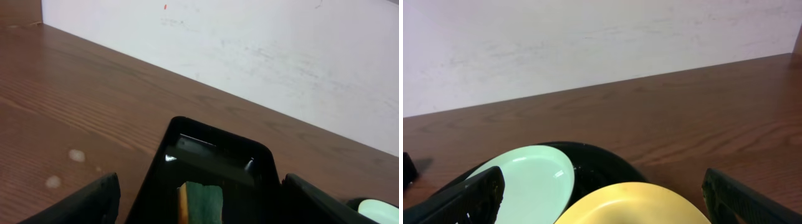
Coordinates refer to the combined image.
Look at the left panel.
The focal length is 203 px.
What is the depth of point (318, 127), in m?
0.61
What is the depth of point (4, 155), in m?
0.24
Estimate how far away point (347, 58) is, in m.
0.51
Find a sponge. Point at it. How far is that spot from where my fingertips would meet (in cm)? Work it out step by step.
Where the fingertips would meet: pixel (198, 184), depth ≈ 9.5 cm
Sponge: pixel (201, 202), depth ≈ 24.2 cm
Ahead = object depth - fingertip depth = 24.2 - 9.5 = 14.7 cm
Right of the fingertips ≈ 0.1 cm
Down from the fingertips ≈ 7.4 cm
Total distance = √(ahead² + right² + down²) = √(14.7² + 0.1² + 7.4²) = 16.5 cm
